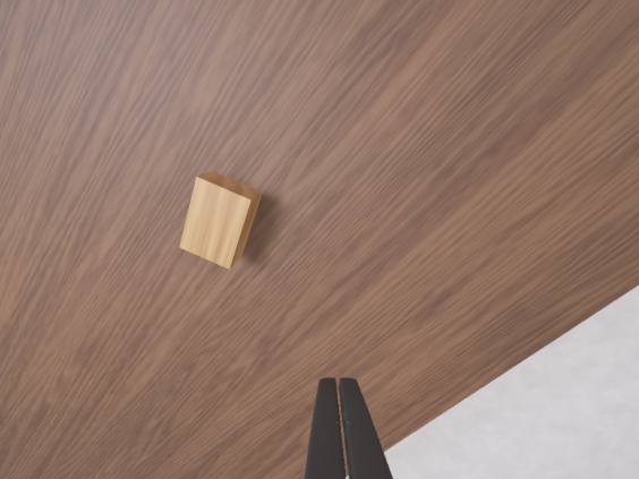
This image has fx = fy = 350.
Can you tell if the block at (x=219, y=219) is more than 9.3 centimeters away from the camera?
Yes.
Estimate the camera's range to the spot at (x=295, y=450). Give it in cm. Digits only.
26.6
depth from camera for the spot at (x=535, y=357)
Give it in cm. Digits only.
113.5
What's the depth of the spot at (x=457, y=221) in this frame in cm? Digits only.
18.6
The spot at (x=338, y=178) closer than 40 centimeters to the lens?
Yes.
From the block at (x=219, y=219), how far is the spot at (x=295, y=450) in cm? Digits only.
19.0
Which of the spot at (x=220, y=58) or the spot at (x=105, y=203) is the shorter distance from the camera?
spot at (x=220, y=58)
